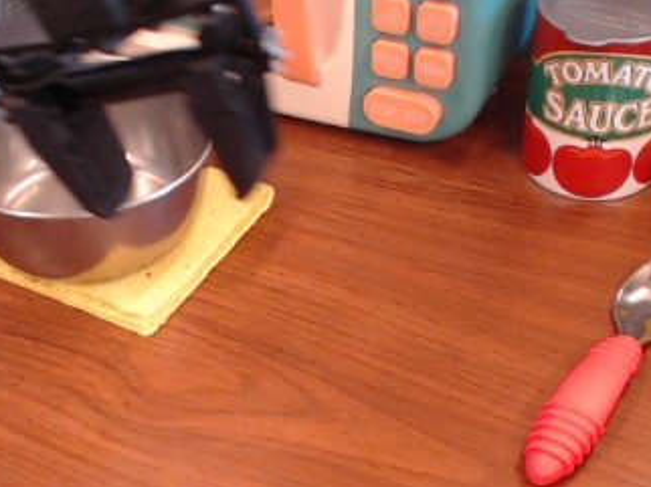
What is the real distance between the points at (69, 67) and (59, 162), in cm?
3.0
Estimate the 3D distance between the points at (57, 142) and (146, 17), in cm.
5.8
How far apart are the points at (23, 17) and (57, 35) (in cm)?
3.0
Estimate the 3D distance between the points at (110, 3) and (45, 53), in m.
0.055
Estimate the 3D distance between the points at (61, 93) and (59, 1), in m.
0.040
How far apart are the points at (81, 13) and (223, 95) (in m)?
0.046
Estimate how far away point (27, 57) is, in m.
0.389
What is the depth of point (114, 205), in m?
0.415
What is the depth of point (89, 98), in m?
0.386
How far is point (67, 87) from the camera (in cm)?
38.5
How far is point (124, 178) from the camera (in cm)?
42.1
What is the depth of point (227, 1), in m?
0.345
